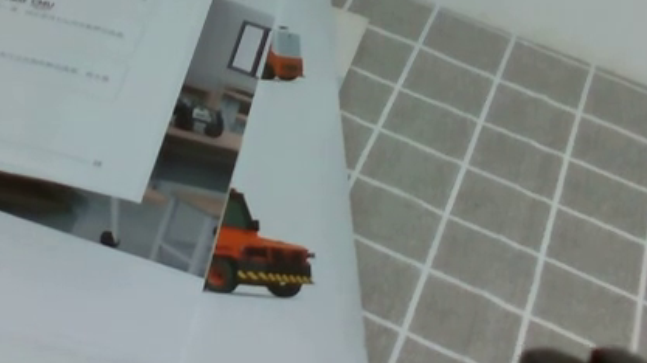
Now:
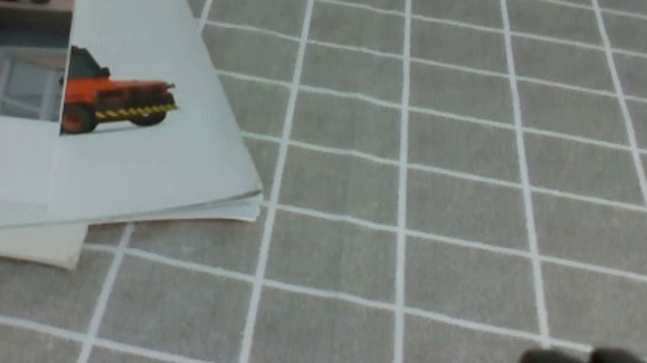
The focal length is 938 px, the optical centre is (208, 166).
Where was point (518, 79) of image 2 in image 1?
[646, 305]
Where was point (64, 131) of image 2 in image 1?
[207, 287]
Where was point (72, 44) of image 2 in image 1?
[231, 186]
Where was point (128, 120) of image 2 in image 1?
[265, 286]
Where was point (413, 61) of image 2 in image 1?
[547, 261]
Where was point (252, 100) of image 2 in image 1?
[382, 276]
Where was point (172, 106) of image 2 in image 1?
[308, 279]
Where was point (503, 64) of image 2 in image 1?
[635, 282]
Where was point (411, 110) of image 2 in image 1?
[533, 321]
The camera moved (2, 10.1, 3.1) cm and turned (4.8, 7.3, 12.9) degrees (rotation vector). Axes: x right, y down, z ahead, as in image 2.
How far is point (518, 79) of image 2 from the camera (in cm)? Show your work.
Same point in image 1: (646, 305)
Lens distortion: small
Corrected for the turn = (646, 305) rotated by (-4.8, -7.3, -12.9) degrees = (540, 292)
Parallax in y = 292 - 79 = 213 px
Pixels from centre = 292 - 166 = 126 px
Depth = (focal length · move down - pixels from centre · move ahead) / parallax = (938 · 10.1 - 126 · 3.1) / 213 = (9473.8 - 390.6) / 213 = 9083.2 / 213 = 42.6 cm
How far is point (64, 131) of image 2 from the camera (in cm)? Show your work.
Same point in image 1: (207, 287)
Lens distortion: small
Corrected for the turn = (207, 287) rotated by (-4.8, -7.3, -12.9) degrees = (124, 379)
Parallax in y = 379 - 131 = 248 px
Pixels from centre = 379 - 166 = 213 px
Depth = (focal length · move down - pixels from centre · move ahead) / parallax = (938 · 10.1 - 213 · 3.1) / 248 = (9473.8 - 660.3) / 248 = 8813.5 / 248 = 35.5 cm
